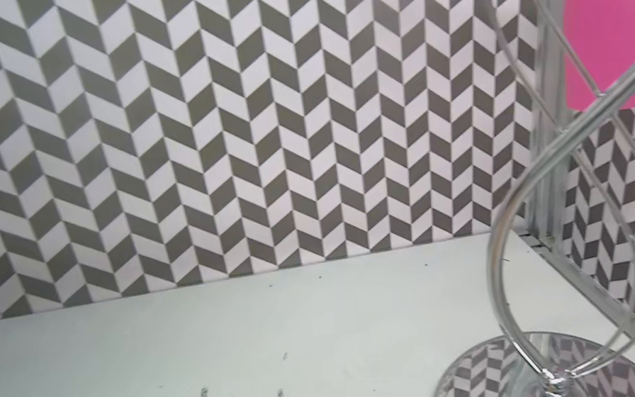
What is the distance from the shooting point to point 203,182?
49.0 centimetres

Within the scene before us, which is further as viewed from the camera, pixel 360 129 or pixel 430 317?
pixel 360 129

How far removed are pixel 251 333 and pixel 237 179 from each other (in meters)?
0.15

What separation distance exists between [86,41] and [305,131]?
186mm

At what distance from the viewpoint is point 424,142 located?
1.624 ft

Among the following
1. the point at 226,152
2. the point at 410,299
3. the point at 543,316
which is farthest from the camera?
the point at 226,152

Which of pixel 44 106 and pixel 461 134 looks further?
pixel 461 134

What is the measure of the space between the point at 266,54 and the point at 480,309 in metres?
0.28

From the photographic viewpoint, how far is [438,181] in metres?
0.51

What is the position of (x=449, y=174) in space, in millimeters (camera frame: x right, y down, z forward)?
(148, -23, 511)

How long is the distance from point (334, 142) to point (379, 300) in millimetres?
154

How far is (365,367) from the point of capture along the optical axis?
13.70 inches

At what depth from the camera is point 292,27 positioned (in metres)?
0.45

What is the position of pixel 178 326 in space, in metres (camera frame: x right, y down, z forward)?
(-0.115, 0.104, 0.426)

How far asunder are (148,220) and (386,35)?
282 millimetres

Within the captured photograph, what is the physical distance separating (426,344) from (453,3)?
0.962 feet

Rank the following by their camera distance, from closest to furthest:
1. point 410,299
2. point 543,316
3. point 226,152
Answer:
point 543,316 → point 410,299 → point 226,152

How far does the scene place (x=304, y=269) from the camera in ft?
1.64

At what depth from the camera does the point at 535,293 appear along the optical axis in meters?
0.42

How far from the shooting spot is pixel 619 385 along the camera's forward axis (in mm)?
276

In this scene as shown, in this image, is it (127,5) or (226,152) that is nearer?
(127,5)

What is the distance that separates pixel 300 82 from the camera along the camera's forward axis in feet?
1.52

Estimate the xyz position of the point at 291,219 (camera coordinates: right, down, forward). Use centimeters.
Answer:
(-2.2, 2.3, 51.3)
